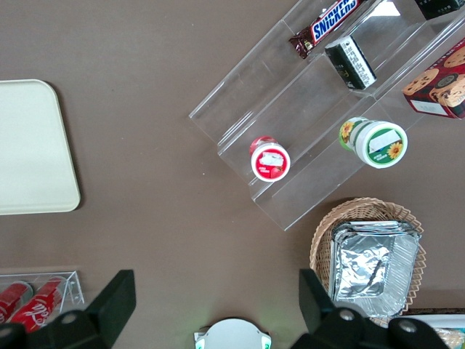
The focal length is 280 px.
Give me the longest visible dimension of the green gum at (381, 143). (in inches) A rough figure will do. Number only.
4
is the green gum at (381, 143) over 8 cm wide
no
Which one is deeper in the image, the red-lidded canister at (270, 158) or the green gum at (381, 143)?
red-lidded canister
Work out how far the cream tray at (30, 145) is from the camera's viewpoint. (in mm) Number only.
551
